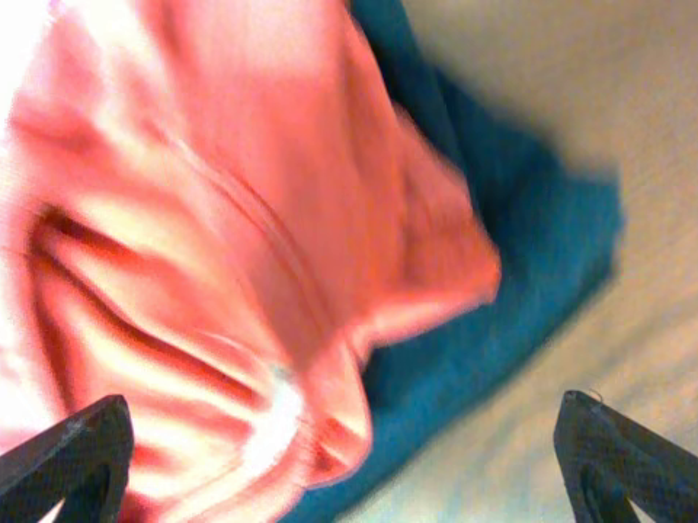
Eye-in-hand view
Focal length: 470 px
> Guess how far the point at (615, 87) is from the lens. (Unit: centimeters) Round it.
About 29 centimeters.
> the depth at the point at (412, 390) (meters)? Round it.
0.21 meters.
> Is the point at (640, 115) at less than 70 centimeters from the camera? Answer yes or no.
Yes
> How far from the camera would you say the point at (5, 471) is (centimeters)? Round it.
Roughly 6 centimeters.
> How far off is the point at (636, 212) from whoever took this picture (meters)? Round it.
0.27 meters.
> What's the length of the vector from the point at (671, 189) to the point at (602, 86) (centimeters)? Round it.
Close to 7 centimeters.
